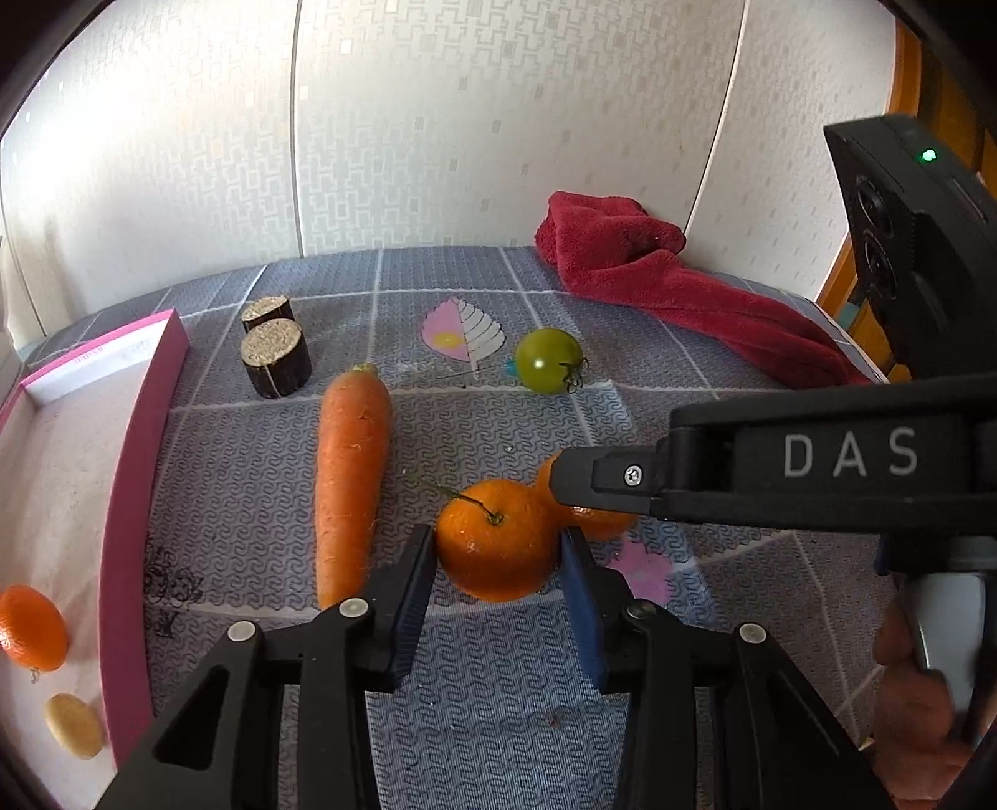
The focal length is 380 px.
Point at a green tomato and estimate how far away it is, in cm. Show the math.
Position in the image: (552, 361)
Edges: (515, 360), (586, 360)
Apparent size = 586 - 515 = 71 px
True size: about 3.5 cm
Distance = focal length * true size / apparent size = 380 * 3.5 / 71 = 18.7 cm
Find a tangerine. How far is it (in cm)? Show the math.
Position in the image: (496, 533)
Edges: (436, 540), (558, 540)
Apparent size = 558 - 436 = 122 px
True size: about 3.6 cm
Distance = focal length * true size / apparent size = 380 * 3.6 / 122 = 11.2 cm
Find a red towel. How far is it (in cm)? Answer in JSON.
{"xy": [614, 254], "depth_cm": 23.9}
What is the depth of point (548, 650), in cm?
11.2
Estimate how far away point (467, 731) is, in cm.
9.2
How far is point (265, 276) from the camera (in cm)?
24.9
